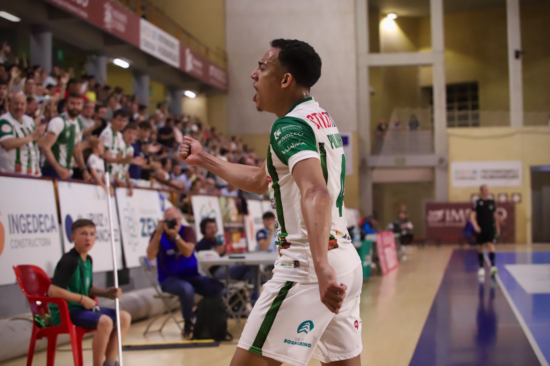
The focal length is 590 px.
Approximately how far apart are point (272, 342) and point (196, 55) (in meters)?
22.2

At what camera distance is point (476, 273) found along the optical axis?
14641 millimetres

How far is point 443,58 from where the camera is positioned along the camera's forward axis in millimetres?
28531

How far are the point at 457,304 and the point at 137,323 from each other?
5.09 m

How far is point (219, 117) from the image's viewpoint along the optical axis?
90.8ft

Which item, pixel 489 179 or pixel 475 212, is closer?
pixel 475 212

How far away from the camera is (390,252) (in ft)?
55.0

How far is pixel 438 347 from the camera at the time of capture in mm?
6480

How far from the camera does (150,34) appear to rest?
781 inches

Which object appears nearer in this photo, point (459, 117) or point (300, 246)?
point (300, 246)

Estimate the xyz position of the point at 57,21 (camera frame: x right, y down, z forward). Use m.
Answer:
(-5.93, -4.41, 16.11)

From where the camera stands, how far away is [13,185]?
6.59 m

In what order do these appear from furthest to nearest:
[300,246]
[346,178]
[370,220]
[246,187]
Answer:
[346,178] > [370,220] > [246,187] > [300,246]

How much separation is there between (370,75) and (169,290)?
2751 centimetres

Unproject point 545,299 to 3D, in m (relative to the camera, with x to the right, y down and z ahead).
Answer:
(4.53, 1.95, 9.88)

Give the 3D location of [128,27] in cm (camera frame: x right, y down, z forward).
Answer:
(-456, -483, 1833)

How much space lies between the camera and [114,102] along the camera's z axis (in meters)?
13.6

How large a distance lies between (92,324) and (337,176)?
11.5 ft

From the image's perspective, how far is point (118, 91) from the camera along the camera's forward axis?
14.2 meters

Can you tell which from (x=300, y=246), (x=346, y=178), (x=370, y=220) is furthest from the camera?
(x=346, y=178)

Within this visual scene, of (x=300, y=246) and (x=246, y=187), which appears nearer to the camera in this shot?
(x=300, y=246)

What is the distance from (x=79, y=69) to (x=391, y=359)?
22115mm

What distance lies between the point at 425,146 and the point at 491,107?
24.7 ft
